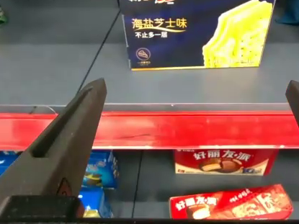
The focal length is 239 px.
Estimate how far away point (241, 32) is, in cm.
29.1
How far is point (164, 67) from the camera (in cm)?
29.8
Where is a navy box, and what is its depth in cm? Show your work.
Position in the image: (196, 18)
Edges: (122, 20), (272, 16)
Apparent size = sqrt((272 - 122)^2 + (20 - 16)^2) = 150 px
True size: about 17.9 cm
Distance from the camera = focal length * true size / apparent size = 239 * 17.9 / 150 = 28.5 cm
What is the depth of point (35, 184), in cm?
6.5
